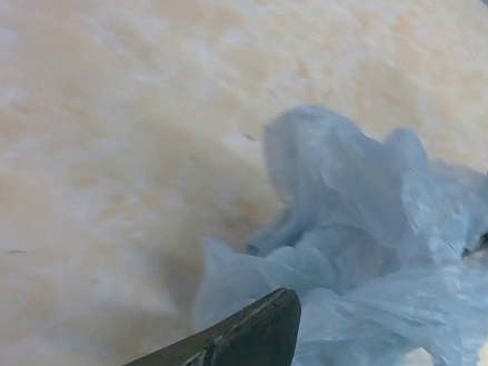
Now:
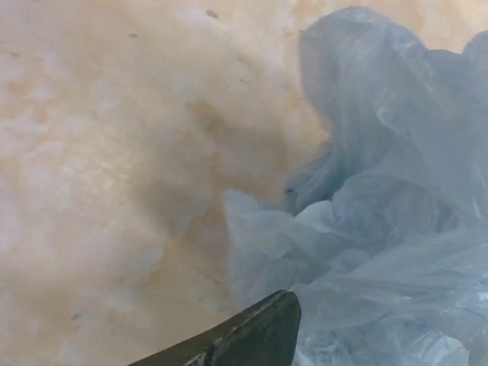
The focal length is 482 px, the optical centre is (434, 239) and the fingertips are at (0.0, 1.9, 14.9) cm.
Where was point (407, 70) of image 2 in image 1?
[345, 149]
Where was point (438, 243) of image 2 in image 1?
[388, 279]
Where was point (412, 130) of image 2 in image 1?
[352, 189]
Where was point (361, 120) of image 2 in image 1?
[314, 186]
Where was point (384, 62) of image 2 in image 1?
[330, 140]
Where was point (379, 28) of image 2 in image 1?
[327, 119]
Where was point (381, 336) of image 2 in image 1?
[349, 358]
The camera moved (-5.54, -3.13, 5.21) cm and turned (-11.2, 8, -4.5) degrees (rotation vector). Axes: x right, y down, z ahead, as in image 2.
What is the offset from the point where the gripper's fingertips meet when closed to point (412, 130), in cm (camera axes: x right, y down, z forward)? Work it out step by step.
Same point in image 1: (352, 189)
Lens distortion: small
Without the rotation = (352, 189) rotated by (11.2, -8, 4.5) degrees = (284, 77)
Shift in x = 284 − 412 = -128 px
Pixels from centre = 284 − 434 = -150 px
Depth = (focal length × move right − pixels from centre × move ahead) / shift = (482 × (-5.54) − (-150) × 5.21) / (-128) = (-2670.28 − (-781.5)) / (-128) = -1888.78 / (-128) = 14.8 cm
Right of the camera = (x − centre x) × depth / focal length = (412 − 434) × 14.8 / 482 = -0.7 cm
Down from the camera = (y − centre y) × depth / focal length = (130 − 239) × 14.8 / 482 = -3.3 cm
Offset = (right, down, depth) − fingertips = (-0.7, -3.3, 14.8) − (0.0, 1.9, 14.9) = (-0.7, -5.2, -0.1) cm
Between the fingers? no
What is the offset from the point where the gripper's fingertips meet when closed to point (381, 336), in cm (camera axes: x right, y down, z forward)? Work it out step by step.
Same point in image 1: (349, 358)
Lens distortion: small
Without the rotation = (349, 358) rotated by (11.2, -8, 4.5) degrees = (275, 254)
Shift in x = 275 − 381 = -106 px
Pixels from centre = 275 − 434 = -159 px
Depth = (focal length × move right − pixels from centre × move ahead) / shift = (482 × (-5.54) − (-159) × 5.21) / (-106) = (-2670.28 − (-828.39)) / (-106) = -1841.89 / (-106) = 17.4 cm
Right of the camera = (x − centre x) × depth / focal length = (381 − 434) × 17.4 / 482 = -1.9 cm
Down from the camera = (y − centre y) × depth / focal length = (336 − 239) × 17.4 / 482 = 3.5 cm
Offset = (right, down, depth) − fingertips = (-1.9, 3.5, 17.4) − (0.0, 1.9, 14.9) = (-1.9, 1.6, 2.5) cm
Between the fingers? no
